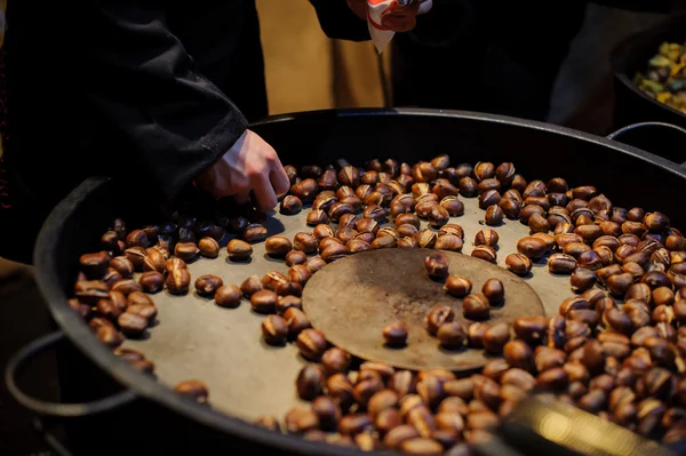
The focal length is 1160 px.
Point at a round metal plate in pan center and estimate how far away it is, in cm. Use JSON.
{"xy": [406, 301], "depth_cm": 131.3}
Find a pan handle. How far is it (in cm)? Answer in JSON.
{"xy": [54, 406], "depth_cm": 102.6}
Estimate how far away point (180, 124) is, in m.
1.343
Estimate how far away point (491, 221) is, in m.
1.504
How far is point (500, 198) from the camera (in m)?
1.540
